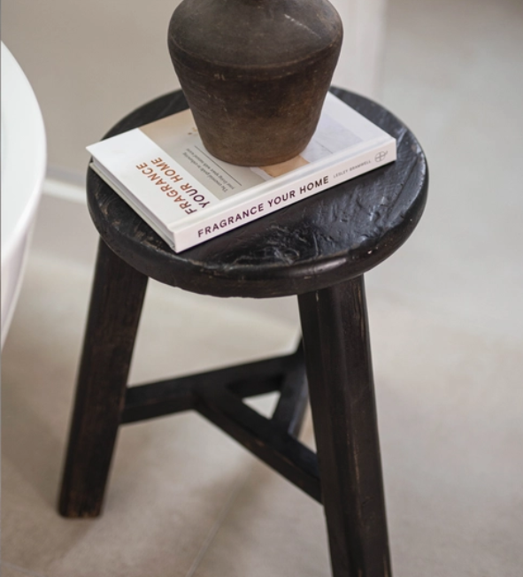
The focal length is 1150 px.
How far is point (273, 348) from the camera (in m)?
1.38
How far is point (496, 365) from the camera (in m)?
1.35
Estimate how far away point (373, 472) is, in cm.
98.5
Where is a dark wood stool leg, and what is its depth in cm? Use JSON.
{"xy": [346, 427], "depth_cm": 94.7}
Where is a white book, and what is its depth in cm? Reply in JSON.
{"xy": [222, 186], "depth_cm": 87.7}
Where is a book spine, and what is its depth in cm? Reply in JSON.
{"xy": [281, 196], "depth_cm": 87.9}
